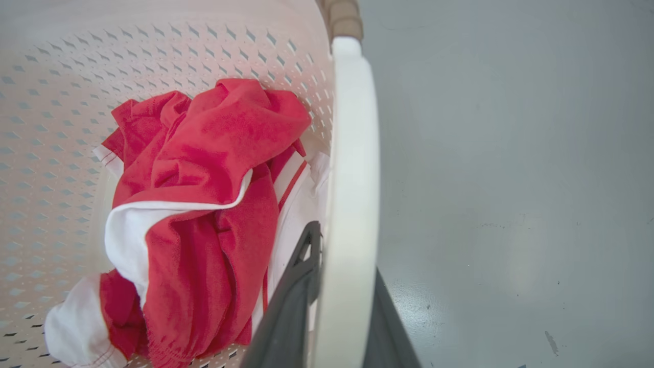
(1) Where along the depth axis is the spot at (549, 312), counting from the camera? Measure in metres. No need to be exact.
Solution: 0.32 metres
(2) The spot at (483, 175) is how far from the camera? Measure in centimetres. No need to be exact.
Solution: 31 centimetres
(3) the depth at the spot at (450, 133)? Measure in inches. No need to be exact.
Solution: 12 inches
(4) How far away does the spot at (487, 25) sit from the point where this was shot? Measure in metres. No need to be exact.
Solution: 0.32 metres
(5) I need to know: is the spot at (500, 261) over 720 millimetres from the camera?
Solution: no
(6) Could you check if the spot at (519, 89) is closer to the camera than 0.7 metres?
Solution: yes
